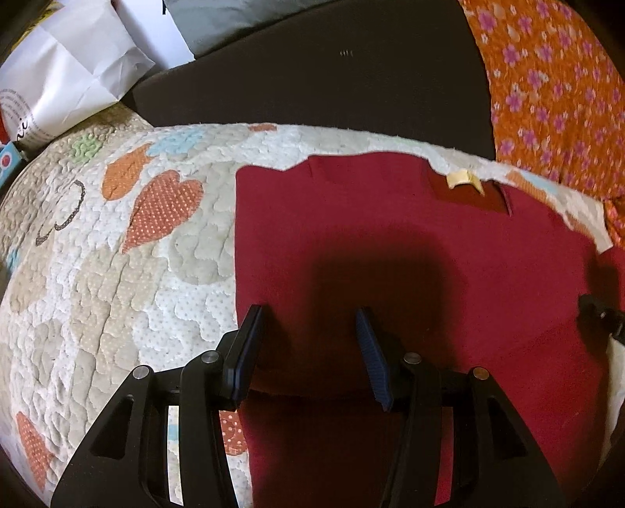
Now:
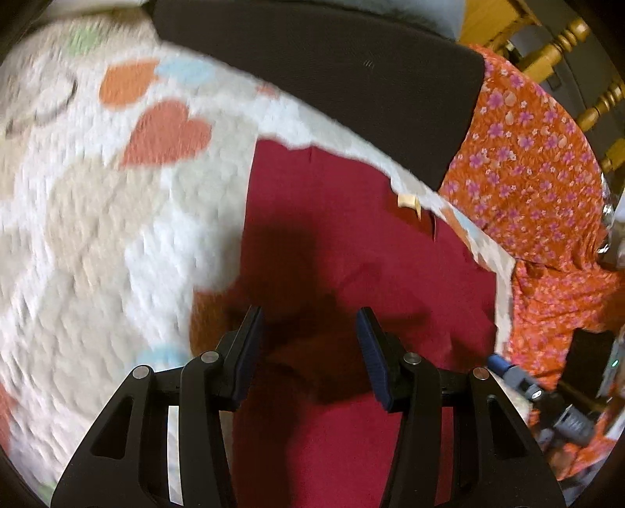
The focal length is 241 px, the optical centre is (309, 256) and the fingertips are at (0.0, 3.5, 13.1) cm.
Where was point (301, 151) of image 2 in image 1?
[296, 167]
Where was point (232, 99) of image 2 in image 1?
[223, 147]
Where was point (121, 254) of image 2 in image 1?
[129, 332]
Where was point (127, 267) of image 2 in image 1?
[135, 345]
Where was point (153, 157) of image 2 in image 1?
[150, 231]
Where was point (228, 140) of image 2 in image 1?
[222, 189]
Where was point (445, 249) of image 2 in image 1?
[526, 220]
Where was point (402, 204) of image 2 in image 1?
[455, 185]
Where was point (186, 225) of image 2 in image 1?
[185, 291]
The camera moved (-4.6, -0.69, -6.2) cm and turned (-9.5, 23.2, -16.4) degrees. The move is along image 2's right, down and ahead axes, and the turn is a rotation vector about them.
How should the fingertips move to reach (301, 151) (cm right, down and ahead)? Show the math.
Same point in image 1: (296, 167)
Lens distortion: small
Corrected for the turn = (296, 167) rotated by (9.5, -23.2, 16.4) degrees = (224, 92)
Parallax in x = 224 - 301 = -77 px
Pixels from centre = 224 - 309 = -85 px
Depth = (focal length · move right - pixels from centre · move ahead) / parallax = (241 · (-4.6) - (-85) · (-6.2)) / (-77) = (-1108.6 - 527) / (-77) = -1635.6 / (-77) = 21.2 cm
Right of the camera ≈ -0.7 cm
Down from the camera ≈ -9.9 cm
Offset = (right, down, depth) - fingertips = (-0.7, -9.9, 21.2) - (0.0, 3.5, 13.1) = (-0.7, -13.4, 8.1) cm
If I closed now, would that point be between the fingertips? no
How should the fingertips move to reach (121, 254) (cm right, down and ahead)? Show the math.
Same point in image 1: (129, 332)
Lens distortion: too large to triangulate
Estimated depth ≈ 13.6 cm
Right of the camera ≈ -13.6 cm
Down from the camera ≈ -0.2 cm
Offset = (right, down, depth) - fingertips = (-13.6, -0.2, 13.6) - (0.0, 3.5, 13.1) = (-13.6, -3.7, 0.5) cm
If I closed now, would that point be between the fingertips? no
